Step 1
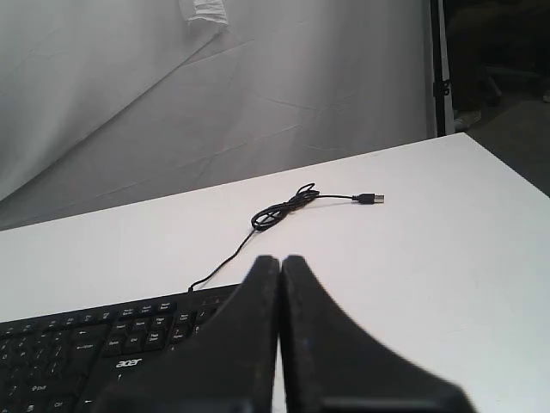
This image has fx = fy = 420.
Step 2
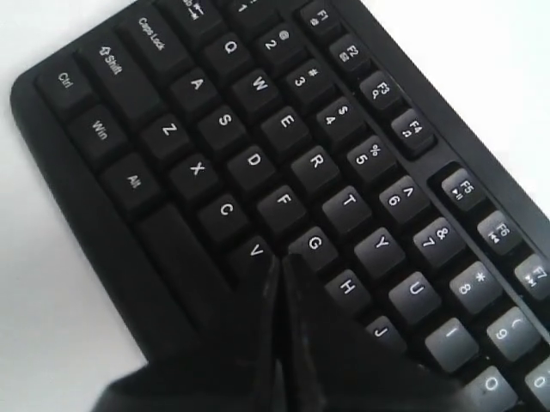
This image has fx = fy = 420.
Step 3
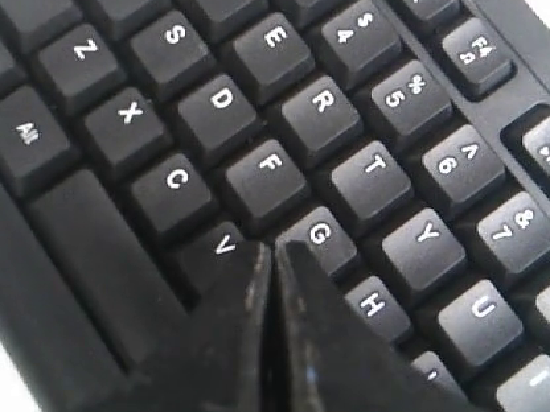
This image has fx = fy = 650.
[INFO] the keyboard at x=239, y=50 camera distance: 0.148 meters
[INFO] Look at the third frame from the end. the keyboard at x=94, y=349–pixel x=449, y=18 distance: 2.316 meters
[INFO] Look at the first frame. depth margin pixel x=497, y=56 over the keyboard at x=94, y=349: 1.907 meters
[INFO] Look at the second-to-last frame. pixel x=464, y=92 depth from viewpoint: 0.184 meters
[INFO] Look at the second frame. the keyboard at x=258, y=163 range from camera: 0.156 meters
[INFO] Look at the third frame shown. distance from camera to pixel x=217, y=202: 0.146 meters
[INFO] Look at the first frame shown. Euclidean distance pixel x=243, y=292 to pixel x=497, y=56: 2.606 meters
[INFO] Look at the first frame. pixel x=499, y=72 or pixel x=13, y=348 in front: Pixel x=13, y=348
